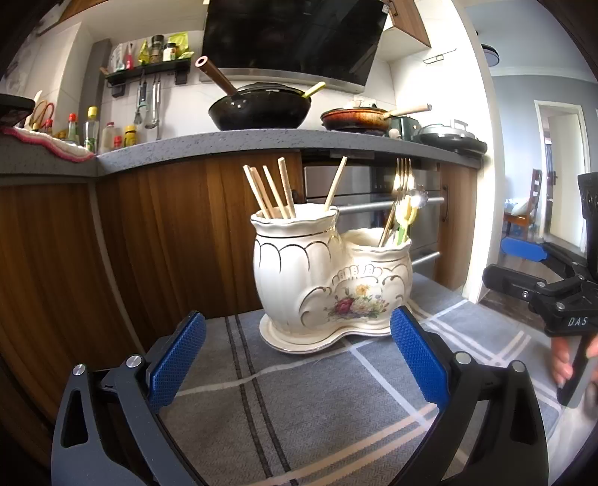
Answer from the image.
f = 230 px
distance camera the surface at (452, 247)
It's about 89.4 centimeters away.
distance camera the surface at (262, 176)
It's about 47.3 centimeters away.
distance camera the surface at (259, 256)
It's about 20.9 centimeters away.
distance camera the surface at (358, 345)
It's about 24.4 centimeters away.
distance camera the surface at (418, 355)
It's about 7.8 centimeters away.
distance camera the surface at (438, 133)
It's about 78.2 centimeters away.
